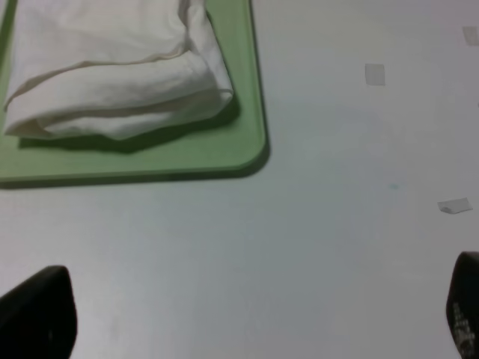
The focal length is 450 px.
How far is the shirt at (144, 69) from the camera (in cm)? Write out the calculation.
Real span ≈ 18.6 cm
Edge pixels: (10, 69), (225, 69)
Span in pixels = 225 - 10 = 215 px
Depth = focal length · real span / span in pixels = 450 · 18.6 / 215 = 38.9 cm
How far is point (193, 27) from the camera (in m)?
0.436
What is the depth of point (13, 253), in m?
0.333
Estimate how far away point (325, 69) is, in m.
0.446
